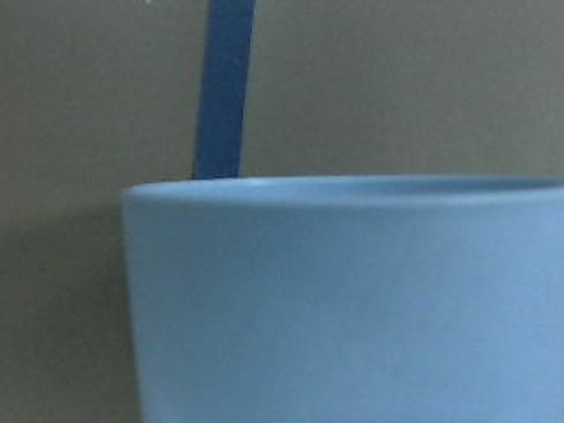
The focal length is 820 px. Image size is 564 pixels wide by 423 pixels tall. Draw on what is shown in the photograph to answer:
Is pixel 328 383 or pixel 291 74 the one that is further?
pixel 291 74

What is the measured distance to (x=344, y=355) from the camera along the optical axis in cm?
15.9

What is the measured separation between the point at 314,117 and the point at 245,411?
0.214 ft

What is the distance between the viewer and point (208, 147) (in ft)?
0.59

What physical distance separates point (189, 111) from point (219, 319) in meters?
0.05

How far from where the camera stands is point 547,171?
0.608 ft

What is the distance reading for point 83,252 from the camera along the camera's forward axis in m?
0.18

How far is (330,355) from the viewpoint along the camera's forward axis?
0.521 feet

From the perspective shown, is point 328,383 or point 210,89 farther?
point 210,89

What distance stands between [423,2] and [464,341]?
0.07 metres

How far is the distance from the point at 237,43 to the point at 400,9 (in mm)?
37

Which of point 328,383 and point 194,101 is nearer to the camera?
point 328,383

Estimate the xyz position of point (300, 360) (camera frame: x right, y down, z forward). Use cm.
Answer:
(0.4, 2.9, 15.9)

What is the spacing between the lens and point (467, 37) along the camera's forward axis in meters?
0.18

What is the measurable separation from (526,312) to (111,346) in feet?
0.29

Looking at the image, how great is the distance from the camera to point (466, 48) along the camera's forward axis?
18.4 cm

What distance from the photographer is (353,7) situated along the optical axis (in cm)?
18.2

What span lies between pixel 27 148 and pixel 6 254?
0.076ft

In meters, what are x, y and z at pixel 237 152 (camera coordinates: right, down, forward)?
(-0.010, -0.013, 0.180)

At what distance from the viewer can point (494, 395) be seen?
0.17 metres

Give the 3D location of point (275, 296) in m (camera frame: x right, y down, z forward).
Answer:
(-0.001, 0.017, 0.159)
